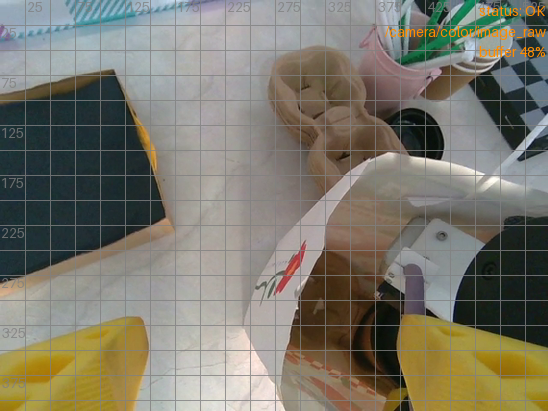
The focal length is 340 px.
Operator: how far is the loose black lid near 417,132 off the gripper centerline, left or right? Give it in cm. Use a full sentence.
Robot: Seen from the wrist camera, the loose black lid near 417,132 is offset from the fingertips by 20.5 cm right.
